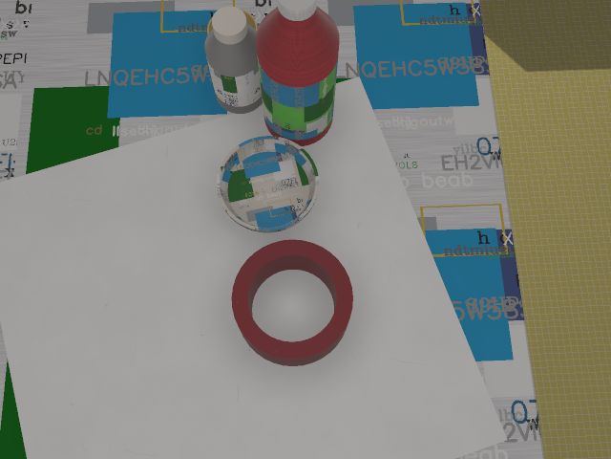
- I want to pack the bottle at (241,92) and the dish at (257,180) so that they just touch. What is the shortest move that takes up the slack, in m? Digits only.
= 0.04
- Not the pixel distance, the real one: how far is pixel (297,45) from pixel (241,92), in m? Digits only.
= 0.13
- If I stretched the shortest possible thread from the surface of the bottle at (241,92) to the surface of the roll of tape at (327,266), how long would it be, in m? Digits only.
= 0.16
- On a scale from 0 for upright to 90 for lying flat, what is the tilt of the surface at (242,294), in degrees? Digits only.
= 90
